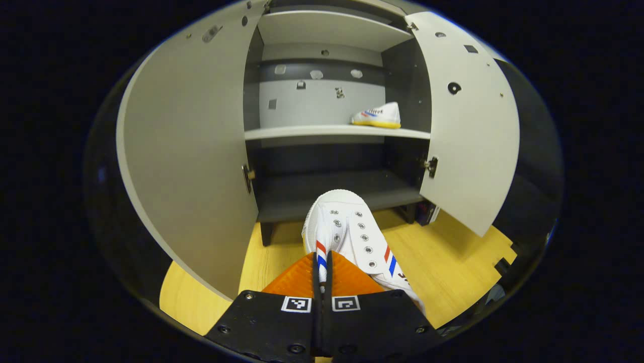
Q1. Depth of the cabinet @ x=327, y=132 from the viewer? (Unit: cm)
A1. 29.3 cm.

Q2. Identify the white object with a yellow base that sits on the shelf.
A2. It is a shoe, white with a yellow sole.

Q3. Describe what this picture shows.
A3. A gripper with orange fingers holds a white sneaker with red and blue stripes in front of an open cabinet, where another white shoe rests on a shelf.

